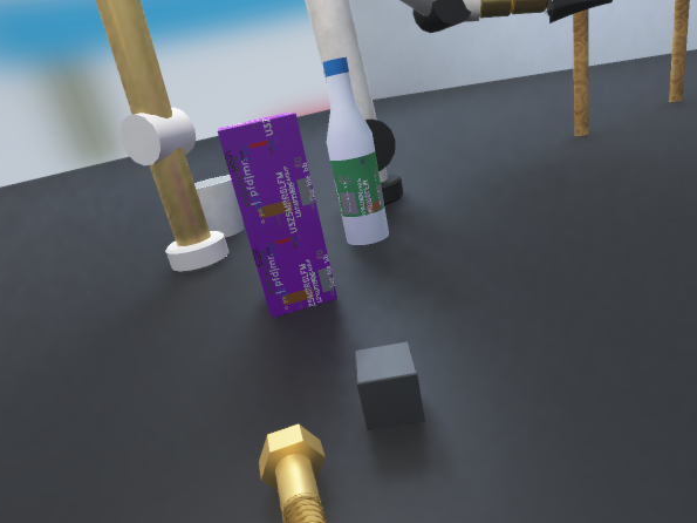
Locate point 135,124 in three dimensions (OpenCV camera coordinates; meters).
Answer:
(-0.274, -0.175, 0.571)

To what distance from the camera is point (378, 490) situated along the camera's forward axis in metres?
0.24

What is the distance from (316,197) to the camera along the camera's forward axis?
3.065ft

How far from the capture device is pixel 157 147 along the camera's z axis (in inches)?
22.54

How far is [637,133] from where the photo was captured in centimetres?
90.3

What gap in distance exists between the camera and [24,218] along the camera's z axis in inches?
61.46

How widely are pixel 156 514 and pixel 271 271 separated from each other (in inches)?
9.04

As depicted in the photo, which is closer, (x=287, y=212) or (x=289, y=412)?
(x=289, y=412)

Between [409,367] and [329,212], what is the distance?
0.55 meters

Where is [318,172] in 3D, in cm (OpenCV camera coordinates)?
(-8.4, -24.1, 122.1)

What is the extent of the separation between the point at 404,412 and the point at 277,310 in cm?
20.9

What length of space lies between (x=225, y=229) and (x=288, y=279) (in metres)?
0.37

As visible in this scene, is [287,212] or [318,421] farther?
[287,212]

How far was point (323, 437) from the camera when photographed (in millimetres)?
280

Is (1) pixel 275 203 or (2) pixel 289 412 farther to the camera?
(1) pixel 275 203

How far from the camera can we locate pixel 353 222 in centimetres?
59.4

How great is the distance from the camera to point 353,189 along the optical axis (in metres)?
0.57

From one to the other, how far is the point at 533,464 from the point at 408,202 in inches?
22.19

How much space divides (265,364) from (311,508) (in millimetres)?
175

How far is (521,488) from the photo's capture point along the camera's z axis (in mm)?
222

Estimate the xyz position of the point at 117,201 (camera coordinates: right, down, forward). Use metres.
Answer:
(-0.781, -0.204, 1.500)
